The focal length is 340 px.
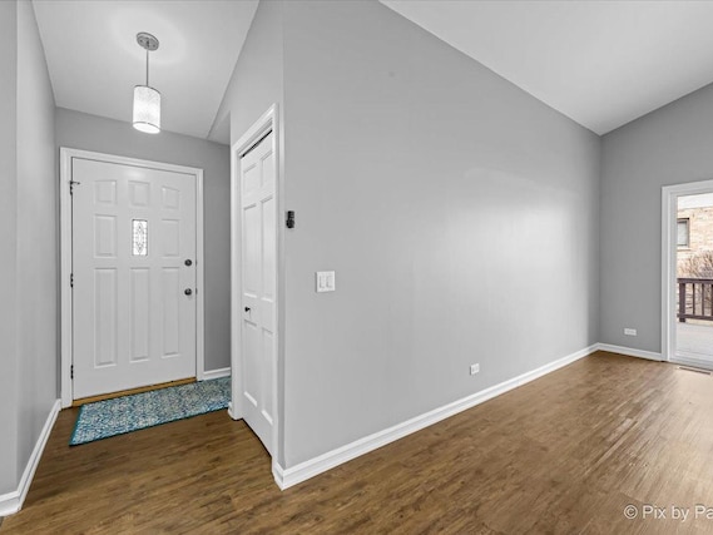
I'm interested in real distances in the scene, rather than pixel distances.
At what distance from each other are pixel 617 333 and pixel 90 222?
640 cm

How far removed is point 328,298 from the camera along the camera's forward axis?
2.15m

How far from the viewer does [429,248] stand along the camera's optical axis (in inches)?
105

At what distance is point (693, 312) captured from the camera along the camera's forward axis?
4852mm

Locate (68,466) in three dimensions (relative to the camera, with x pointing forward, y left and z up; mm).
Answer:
(2208, 1795, -1246)

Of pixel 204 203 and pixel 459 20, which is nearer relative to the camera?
pixel 459 20

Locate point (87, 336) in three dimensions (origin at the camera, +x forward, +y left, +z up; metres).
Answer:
(3.17, 2.41, -0.62)

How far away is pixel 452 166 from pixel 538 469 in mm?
2258

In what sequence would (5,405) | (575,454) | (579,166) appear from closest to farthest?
(5,405) < (575,454) < (579,166)

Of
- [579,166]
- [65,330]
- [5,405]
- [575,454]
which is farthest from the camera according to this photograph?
[579,166]

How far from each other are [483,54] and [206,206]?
10.2 feet

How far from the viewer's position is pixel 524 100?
139 inches

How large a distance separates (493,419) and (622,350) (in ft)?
10.5

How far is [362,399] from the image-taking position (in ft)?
7.52

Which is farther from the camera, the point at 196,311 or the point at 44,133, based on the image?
the point at 196,311

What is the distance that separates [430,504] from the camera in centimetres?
180

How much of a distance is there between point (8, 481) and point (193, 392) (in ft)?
5.21

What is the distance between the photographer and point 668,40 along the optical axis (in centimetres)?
306

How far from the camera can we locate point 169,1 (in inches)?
89.9

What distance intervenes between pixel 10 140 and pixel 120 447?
199 cm

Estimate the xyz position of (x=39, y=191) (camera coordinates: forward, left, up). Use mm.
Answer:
(2423, 2161, 523)

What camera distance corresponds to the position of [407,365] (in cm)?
254

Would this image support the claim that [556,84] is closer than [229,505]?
No
